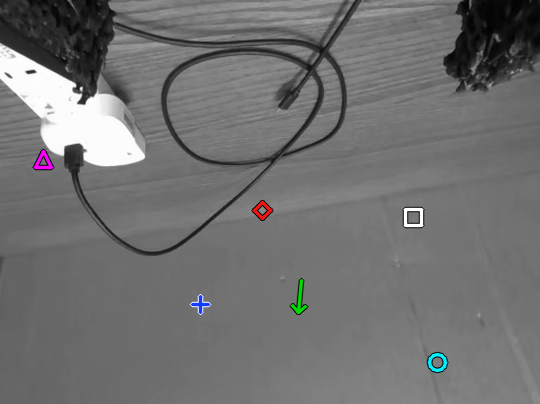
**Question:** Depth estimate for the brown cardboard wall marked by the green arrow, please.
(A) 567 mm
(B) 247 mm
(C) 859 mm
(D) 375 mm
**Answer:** (A) 567 mm

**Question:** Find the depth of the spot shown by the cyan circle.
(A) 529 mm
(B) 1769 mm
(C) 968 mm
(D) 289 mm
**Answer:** (A) 529 mm

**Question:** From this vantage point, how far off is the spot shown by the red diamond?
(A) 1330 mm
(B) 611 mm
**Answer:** (B) 611 mm

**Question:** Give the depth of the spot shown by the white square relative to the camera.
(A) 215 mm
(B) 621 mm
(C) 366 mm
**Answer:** (B) 621 mm

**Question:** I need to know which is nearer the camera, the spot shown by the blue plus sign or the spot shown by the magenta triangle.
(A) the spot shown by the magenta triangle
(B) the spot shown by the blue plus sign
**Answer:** (A) the spot shown by the magenta triangle

